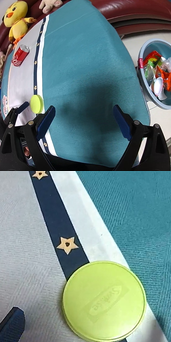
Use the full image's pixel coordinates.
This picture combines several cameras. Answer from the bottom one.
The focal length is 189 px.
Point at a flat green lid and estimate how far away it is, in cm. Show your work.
Position in the image: (103, 301)
Opposite edges: (61, 302), (146, 302)
Apparent size = 146 − 61 = 85 px
Actual size ≈ 5.5 cm
Depth = focal length × actual size ÷ apparent size = 189 × 5.5 ÷ 85 = 12.2 cm
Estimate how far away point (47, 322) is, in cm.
11.5
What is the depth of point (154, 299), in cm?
13.1
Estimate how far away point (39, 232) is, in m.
0.145
